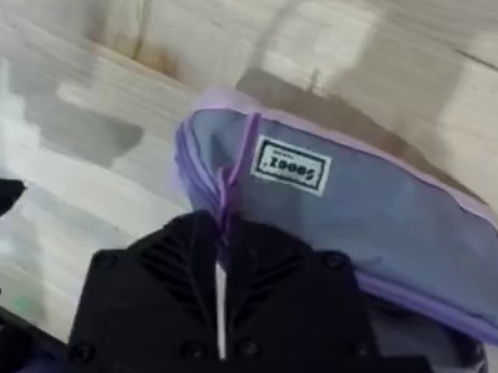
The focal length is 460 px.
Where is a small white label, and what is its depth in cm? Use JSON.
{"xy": [286, 163], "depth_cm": 21.7}
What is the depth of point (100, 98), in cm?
35.4
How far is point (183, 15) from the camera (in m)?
0.315
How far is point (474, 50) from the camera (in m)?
0.272
